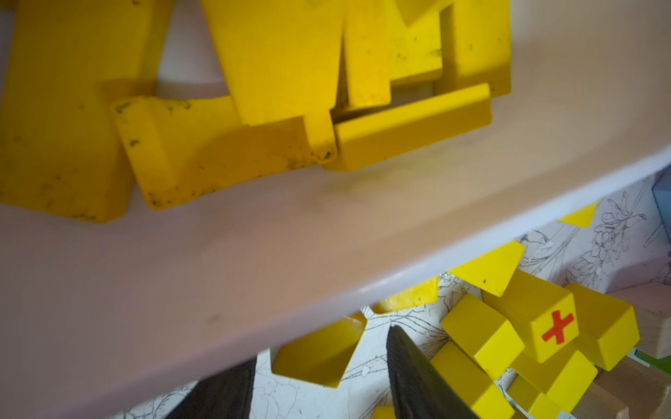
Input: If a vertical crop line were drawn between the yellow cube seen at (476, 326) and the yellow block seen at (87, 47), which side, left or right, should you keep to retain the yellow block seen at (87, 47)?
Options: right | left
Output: left
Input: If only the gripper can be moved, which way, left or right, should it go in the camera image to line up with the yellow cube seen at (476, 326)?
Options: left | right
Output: right
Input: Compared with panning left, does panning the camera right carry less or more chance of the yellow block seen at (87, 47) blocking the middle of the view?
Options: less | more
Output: less
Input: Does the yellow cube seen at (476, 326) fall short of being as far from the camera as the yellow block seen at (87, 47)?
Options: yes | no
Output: no
